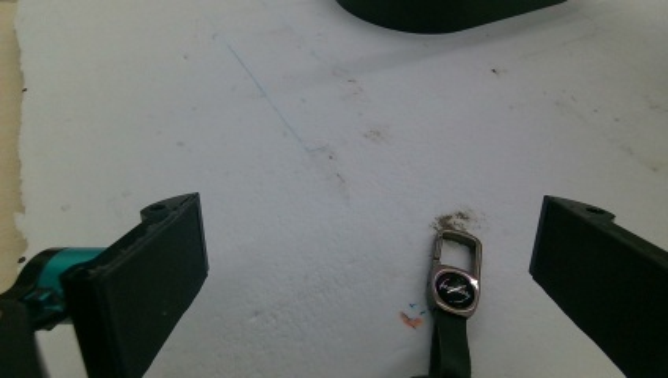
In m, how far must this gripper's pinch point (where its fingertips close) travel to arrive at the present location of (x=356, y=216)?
0.061

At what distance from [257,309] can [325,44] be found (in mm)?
212

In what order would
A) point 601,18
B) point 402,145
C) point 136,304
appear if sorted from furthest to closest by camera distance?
point 601,18
point 402,145
point 136,304

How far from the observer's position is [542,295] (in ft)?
0.509

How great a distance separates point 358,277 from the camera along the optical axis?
154 mm

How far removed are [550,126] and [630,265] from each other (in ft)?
0.630

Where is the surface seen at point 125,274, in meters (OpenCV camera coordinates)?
(-0.036, 0.015, 0.059)

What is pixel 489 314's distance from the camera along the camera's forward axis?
148 mm

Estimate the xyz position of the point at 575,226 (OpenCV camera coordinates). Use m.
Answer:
(0.059, 0.009, 0.083)

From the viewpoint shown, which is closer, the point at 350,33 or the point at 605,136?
the point at 605,136

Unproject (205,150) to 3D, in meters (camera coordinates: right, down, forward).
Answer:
(-0.073, -0.022, 0.194)

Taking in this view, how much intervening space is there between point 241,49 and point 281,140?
104 mm

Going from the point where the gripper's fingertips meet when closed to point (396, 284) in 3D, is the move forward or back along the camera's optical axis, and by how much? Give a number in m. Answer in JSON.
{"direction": "forward", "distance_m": 0.040}

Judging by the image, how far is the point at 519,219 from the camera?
0.592ft

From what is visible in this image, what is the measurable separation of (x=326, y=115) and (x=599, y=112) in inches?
7.78

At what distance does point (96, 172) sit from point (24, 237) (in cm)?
4.3

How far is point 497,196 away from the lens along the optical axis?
0.622 ft

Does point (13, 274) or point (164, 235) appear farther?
point (13, 274)

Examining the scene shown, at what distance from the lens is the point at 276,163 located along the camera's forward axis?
19.2cm

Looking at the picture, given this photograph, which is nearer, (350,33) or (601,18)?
(350,33)

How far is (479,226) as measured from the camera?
176 millimetres

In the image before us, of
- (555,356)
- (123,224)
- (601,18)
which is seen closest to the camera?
(555,356)

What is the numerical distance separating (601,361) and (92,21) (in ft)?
1.277

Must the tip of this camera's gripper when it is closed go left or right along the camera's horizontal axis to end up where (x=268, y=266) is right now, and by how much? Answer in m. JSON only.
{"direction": "left", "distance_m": 0.039}

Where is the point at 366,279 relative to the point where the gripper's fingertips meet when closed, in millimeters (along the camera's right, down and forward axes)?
(5, 33, 40)

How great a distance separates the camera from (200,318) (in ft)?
0.454

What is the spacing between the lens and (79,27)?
26.5 centimetres
